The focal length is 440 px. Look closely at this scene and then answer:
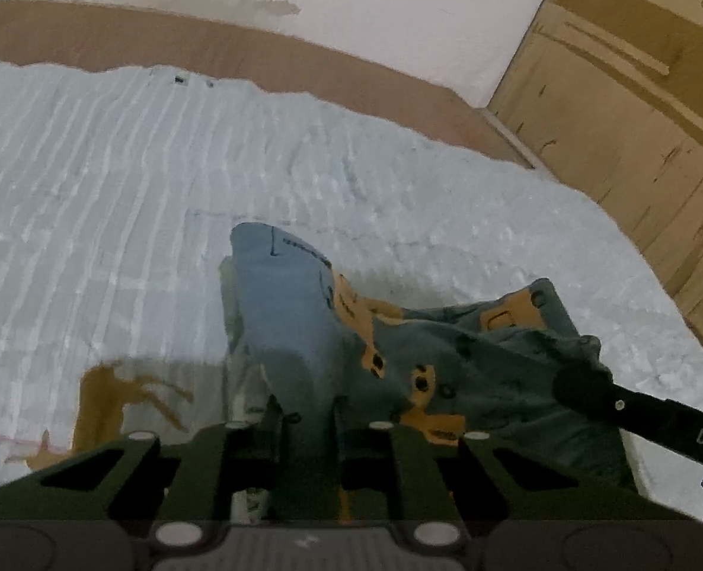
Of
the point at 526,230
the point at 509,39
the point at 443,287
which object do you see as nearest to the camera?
the point at 443,287

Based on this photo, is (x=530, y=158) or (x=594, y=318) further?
(x=530, y=158)

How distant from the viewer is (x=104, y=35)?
0.72m

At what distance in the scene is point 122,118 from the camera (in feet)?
1.26

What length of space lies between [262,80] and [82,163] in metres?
0.54

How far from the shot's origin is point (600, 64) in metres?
0.97

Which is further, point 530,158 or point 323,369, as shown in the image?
point 530,158

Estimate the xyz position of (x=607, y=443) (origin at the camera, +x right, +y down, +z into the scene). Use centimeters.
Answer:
(12.9, 7.6, 18.0)

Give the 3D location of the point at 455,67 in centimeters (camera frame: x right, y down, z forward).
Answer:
(36.6, -73.8, 133.3)

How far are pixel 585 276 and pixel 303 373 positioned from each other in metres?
0.51

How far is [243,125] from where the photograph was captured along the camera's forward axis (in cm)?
45.5

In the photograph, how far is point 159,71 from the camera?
1.643 ft

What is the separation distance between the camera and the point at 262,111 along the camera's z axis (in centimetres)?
50.0

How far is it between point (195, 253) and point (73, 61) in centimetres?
60.5

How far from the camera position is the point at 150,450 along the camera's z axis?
0.08 meters

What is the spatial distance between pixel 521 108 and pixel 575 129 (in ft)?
0.85

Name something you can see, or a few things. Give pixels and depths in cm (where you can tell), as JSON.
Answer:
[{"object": "wooden panel", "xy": [660, 86]}, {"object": "pale blue quilted bedspread", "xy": [26, 222], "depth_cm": 24.8}, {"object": "pants", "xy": [399, 340]}]

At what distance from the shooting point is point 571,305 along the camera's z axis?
45.3 centimetres
